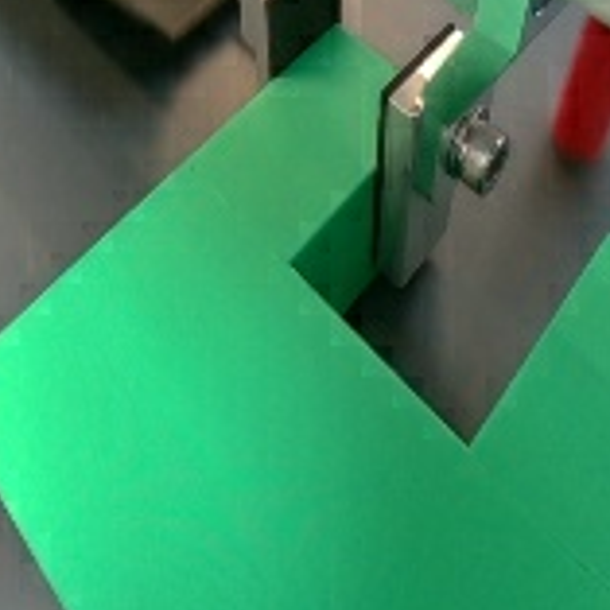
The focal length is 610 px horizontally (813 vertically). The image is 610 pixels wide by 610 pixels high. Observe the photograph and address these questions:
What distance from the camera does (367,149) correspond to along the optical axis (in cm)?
12.5

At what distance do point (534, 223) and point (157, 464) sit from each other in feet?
0.351

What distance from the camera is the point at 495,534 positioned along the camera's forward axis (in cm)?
8.9

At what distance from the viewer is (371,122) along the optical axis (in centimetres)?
12.8

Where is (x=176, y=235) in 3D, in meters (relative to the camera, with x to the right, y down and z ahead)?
(-0.024, -0.010, 0.116)

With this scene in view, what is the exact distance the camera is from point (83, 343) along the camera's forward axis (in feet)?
0.344

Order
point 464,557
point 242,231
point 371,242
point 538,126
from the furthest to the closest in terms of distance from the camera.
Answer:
point 538,126 > point 371,242 > point 242,231 > point 464,557

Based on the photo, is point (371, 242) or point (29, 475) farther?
point (371, 242)

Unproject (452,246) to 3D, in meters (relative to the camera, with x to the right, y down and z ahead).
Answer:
(0.037, -0.011, 0.152)

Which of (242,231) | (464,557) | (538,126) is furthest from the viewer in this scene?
(538,126)

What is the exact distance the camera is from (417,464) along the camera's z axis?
0.308 feet

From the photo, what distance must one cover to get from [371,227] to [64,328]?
66 millimetres

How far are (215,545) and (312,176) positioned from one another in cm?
5.9

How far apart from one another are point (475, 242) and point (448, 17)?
66mm

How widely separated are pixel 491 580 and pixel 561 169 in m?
0.105

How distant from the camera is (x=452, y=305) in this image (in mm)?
145

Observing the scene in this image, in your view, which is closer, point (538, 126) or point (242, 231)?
point (242, 231)

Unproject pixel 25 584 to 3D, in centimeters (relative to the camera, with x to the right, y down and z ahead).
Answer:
(-5.5, 4.1, 12.0)

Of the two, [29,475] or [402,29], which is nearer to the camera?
[29,475]

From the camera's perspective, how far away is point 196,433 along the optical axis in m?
0.098

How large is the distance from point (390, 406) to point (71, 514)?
5.1 cm

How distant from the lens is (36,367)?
0.103 metres

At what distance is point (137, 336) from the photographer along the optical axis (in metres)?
0.106
